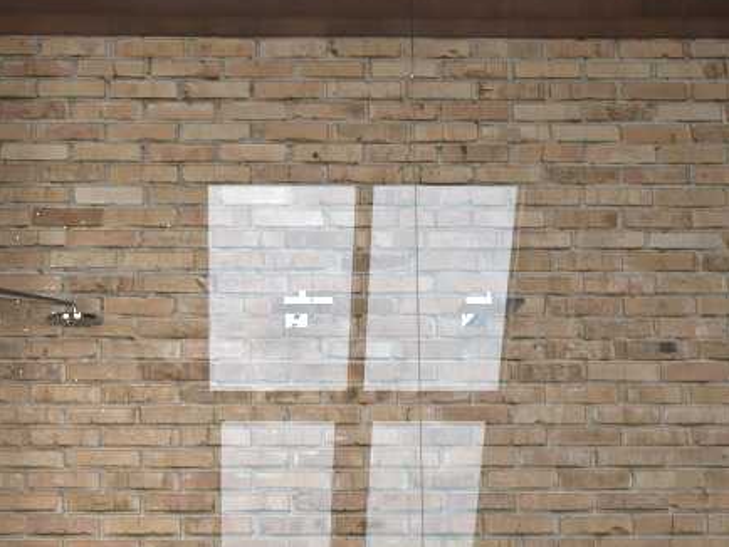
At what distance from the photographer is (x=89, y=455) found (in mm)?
4051

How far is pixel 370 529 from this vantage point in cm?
408

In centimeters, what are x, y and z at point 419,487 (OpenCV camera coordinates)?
(15, 59, 411)

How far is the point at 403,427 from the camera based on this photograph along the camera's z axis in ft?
13.6

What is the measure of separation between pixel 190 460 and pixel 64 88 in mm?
1135

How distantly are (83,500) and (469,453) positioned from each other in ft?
3.53

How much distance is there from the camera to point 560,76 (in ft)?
14.5

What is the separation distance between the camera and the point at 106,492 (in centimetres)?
404

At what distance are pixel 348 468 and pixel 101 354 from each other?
2.49 feet

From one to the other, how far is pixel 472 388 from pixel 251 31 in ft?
3.99

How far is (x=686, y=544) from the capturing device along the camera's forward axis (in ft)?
13.6

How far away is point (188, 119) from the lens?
4.28 metres

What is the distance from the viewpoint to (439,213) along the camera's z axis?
429cm

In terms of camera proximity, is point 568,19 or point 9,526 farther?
point 568,19

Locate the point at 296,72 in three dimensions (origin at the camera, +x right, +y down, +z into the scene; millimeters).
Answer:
(-199, -579, 4340)

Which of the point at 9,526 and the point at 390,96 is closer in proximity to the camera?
the point at 9,526

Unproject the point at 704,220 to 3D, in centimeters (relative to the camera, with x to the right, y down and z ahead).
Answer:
(97, -15, 436)

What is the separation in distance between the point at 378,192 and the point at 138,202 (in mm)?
685

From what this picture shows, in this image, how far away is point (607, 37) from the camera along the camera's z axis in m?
4.45

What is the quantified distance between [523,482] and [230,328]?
36.2 inches

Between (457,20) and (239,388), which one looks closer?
(239,388)
